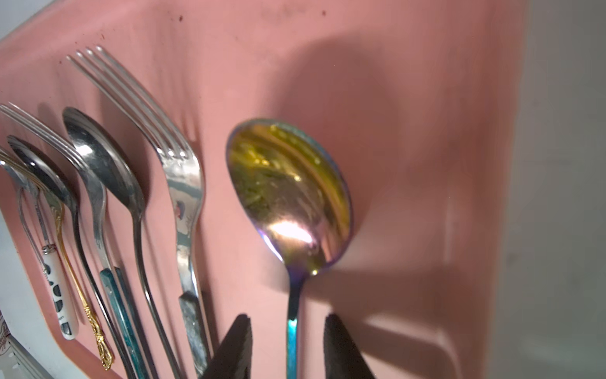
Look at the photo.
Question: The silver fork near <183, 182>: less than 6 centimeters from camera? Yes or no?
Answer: no

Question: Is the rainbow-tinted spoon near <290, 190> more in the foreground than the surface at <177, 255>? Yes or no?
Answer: yes

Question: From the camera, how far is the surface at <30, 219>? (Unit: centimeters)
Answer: 23.9 centimeters

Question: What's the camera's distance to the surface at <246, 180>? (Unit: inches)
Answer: 3.1 inches

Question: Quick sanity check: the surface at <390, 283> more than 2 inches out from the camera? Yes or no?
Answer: yes

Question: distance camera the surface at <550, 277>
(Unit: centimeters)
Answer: 6.6 centimeters

